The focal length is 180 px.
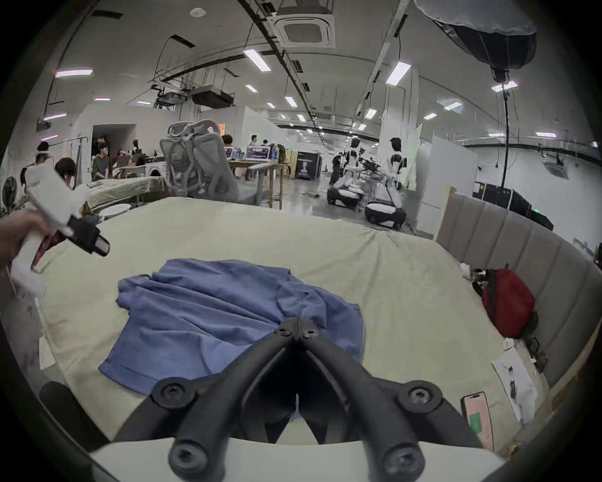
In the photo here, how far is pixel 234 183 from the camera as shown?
4.035 ft

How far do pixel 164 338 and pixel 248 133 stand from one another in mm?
7470

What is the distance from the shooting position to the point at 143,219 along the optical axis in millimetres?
696

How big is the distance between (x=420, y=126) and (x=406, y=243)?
10.791 ft

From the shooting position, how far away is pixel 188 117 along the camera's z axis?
5211 mm

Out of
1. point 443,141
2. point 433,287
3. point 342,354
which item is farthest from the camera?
point 443,141

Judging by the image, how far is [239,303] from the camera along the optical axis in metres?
0.34

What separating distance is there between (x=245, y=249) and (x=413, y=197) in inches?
135.52

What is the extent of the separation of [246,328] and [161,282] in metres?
0.25

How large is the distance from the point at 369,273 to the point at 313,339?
50.6 cm

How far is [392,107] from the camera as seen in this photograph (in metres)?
4.21

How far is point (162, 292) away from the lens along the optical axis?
0.31 m

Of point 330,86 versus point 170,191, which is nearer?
point 170,191

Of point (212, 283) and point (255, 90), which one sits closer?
point (212, 283)

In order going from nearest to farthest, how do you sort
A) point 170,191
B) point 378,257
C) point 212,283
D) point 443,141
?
point 212,283 < point 378,257 < point 170,191 < point 443,141

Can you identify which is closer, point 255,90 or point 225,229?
point 225,229

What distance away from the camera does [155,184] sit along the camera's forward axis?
1.64 m

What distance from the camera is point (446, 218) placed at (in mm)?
869

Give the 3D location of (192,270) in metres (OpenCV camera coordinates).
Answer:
(-0.279, 0.074, 0.403)

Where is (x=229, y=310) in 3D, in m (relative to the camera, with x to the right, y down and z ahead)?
(-0.140, 0.134, 0.314)

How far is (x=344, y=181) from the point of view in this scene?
12.062 ft

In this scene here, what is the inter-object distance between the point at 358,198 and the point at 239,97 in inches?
262.37

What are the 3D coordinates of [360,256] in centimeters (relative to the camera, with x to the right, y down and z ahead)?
(22.2, 5.8, 64.1)
